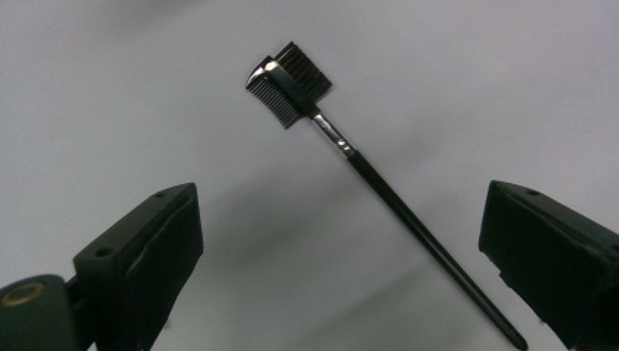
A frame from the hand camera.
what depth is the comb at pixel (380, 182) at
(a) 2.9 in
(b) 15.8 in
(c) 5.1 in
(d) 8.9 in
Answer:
(c) 5.1 in
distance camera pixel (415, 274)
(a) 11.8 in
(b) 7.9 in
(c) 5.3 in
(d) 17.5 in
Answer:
(c) 5.3 in
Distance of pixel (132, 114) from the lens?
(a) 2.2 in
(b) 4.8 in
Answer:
(b) 4.8 in
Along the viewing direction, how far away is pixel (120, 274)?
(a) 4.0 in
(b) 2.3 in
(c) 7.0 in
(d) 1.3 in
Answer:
(b) 2.3 in
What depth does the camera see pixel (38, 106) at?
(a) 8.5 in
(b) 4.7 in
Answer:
(b) 4.7 in
